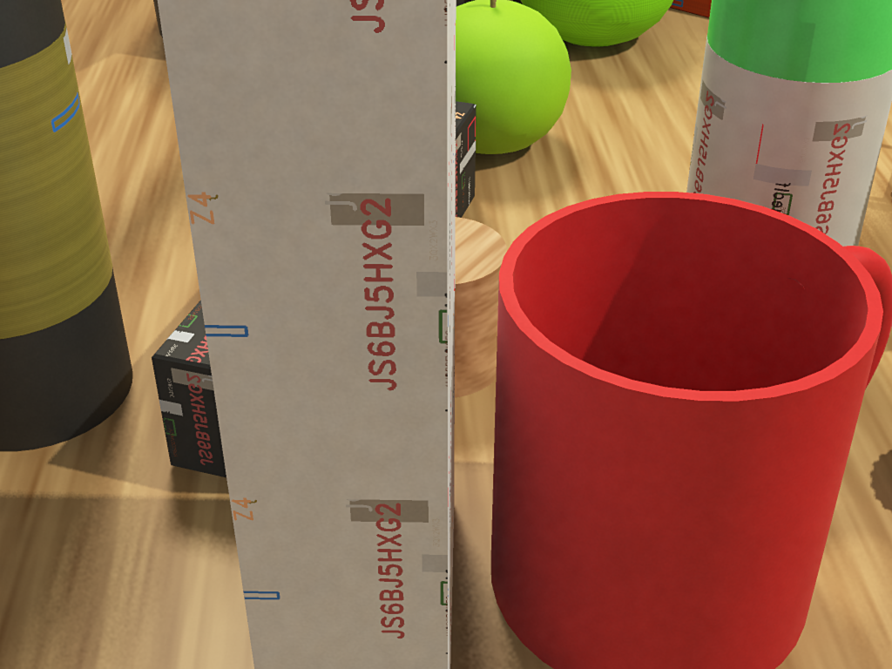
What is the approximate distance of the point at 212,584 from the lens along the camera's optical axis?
1.015ft

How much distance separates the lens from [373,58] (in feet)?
0.546

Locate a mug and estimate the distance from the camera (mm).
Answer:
(672, 475), 239 mm

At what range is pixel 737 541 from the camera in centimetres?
25.0

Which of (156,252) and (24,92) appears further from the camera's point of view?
(156,252)

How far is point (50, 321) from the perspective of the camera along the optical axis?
0.332m

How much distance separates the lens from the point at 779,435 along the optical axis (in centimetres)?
23.5

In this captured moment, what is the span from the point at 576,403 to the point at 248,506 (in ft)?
0.222

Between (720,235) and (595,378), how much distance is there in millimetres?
78

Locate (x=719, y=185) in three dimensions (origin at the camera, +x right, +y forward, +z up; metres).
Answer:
(0.080, 0.353, 0.044)

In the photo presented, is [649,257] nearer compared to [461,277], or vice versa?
[649,257]

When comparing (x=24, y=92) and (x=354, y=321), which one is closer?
(x=354, y=321)

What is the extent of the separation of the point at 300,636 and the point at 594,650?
0.074 m

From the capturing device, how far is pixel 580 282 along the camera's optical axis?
29.8cm

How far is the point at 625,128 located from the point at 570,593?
0.972ft

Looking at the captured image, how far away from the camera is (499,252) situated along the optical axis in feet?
1.183

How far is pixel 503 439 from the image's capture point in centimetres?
27.2

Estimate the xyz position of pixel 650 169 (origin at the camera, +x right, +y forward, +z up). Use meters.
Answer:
(0.083, 0.491, 0.067)
